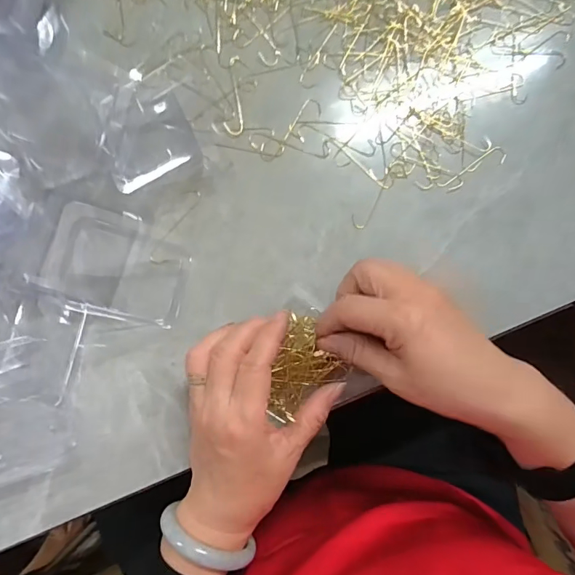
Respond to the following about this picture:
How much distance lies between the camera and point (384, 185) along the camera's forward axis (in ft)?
1.132

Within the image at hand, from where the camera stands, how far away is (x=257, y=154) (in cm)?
34.9

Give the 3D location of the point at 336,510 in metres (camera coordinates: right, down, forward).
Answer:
(0.042, 0.189, 0.354)

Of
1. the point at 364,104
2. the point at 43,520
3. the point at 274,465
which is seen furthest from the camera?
the point at 364,104

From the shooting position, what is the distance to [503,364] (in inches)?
10.36

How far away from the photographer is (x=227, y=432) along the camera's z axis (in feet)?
0.839

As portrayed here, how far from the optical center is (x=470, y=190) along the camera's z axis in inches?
13.53

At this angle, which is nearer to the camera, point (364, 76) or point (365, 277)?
point (365, 277)

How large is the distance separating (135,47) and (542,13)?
13.15 inches

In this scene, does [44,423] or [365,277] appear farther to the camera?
[44,423]

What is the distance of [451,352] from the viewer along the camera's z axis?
249 millimetres

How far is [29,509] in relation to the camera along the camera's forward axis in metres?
0.310

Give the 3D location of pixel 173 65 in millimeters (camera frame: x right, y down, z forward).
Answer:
(-87, -171, 362)

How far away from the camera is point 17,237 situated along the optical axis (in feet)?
1.097

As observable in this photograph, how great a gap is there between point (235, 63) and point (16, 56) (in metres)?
0.158

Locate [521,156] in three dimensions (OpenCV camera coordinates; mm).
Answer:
(190, -104, 349)

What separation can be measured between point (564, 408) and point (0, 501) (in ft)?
1.270

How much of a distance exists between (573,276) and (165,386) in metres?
0.322

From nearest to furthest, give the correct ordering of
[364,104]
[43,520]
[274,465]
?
[274,465] → [43,520] → [364,104]

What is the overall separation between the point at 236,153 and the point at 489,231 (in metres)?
0.206

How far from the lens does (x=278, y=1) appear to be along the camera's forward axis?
1.220 ft

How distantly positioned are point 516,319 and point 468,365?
0.092m

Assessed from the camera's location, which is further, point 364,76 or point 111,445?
point 364,76
